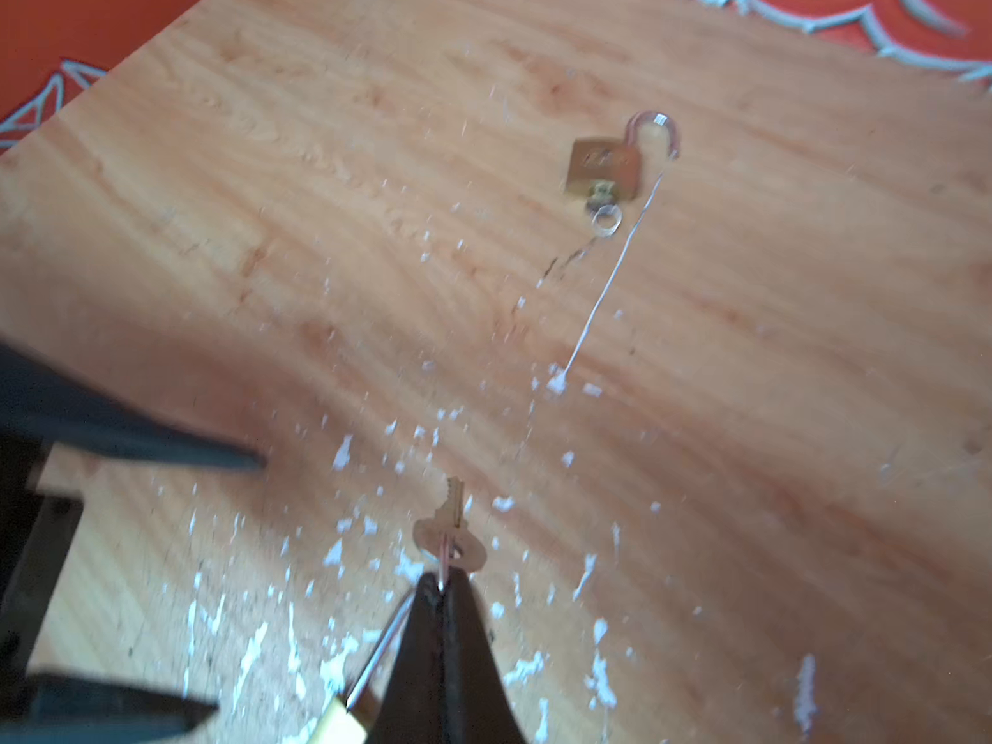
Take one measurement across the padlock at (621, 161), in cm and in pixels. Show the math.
True size: about 4.6 cm
Endpoints: (611, 138), (636, 195)
Size in pixels = sqrt((636 - 611)^2 + (195 - 138)^2) = 62 px
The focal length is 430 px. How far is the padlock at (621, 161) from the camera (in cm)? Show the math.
Distance = focal length * true size / size in pixels = 430 * 4.6 / 62 = 31.9 cm
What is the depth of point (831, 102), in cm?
32.5
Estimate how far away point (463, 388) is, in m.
0.275
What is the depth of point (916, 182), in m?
0.289
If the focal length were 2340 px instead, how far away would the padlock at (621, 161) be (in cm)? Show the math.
Distance = focal length * true size / size in pixels = 2340 * 4.6 / 62 = 173.6 cm
